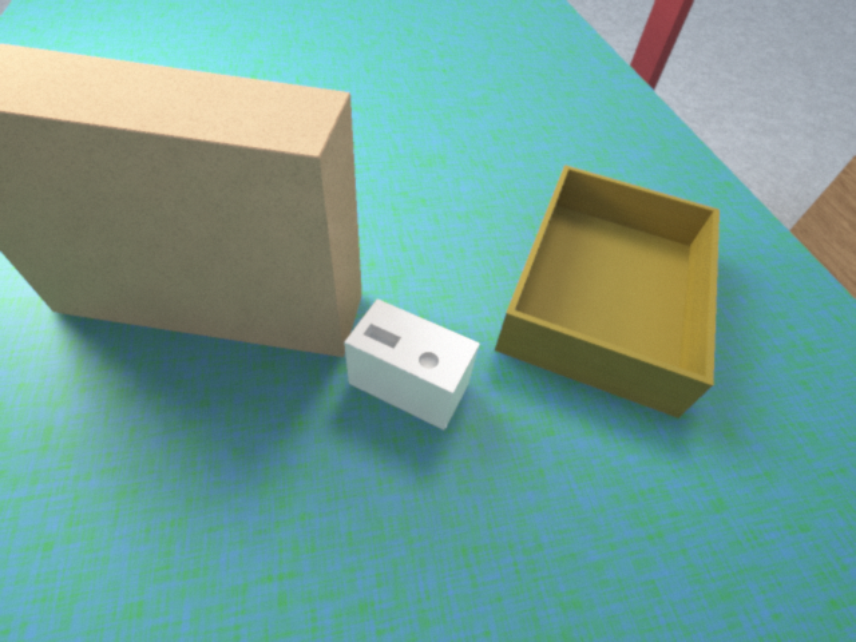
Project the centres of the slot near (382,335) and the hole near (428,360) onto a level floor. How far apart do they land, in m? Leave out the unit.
0.039

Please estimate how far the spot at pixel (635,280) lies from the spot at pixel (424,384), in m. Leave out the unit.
0.266

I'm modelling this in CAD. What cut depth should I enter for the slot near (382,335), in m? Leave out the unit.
0.012

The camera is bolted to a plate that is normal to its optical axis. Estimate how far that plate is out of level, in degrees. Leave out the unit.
38

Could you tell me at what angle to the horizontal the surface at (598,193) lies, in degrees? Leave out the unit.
90

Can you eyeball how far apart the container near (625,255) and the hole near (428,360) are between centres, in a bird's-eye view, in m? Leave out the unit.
0.214

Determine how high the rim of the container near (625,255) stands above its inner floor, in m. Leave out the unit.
0.047

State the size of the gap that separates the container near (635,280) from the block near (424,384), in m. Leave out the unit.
0.042

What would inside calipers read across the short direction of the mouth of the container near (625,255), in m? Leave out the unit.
0.147

